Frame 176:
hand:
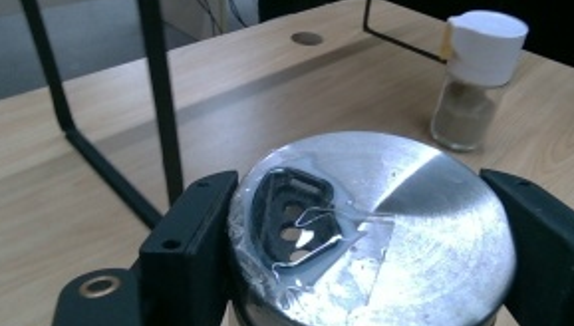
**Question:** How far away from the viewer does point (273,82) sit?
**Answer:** 654 mm

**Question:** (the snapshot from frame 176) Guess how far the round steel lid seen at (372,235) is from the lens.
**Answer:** 80 mm

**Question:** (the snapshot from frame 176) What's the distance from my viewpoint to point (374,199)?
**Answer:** 87 mm

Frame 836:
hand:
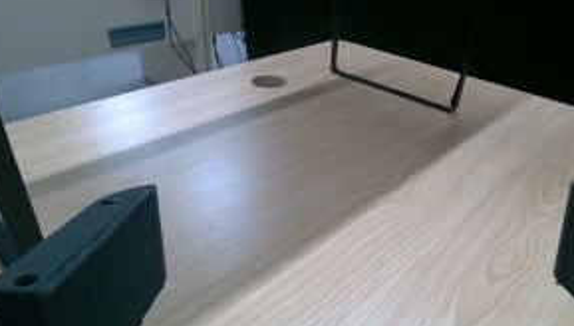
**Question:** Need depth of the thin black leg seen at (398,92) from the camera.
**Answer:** 698 mm

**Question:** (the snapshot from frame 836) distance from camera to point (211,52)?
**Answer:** 1876 mm

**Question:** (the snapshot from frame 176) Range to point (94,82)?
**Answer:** 633 mm

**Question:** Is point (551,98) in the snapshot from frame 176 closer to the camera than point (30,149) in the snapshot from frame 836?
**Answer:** No

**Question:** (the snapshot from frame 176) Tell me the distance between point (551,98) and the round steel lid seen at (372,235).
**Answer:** 700 mm

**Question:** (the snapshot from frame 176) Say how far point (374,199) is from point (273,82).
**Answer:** 582 mm

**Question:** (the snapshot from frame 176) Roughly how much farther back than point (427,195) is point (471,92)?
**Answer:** 396 mm

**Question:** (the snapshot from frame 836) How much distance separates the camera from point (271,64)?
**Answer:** 819 mm

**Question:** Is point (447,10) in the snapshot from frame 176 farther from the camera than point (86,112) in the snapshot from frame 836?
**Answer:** Yes

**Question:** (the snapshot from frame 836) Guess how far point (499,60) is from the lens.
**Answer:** 1093 mm

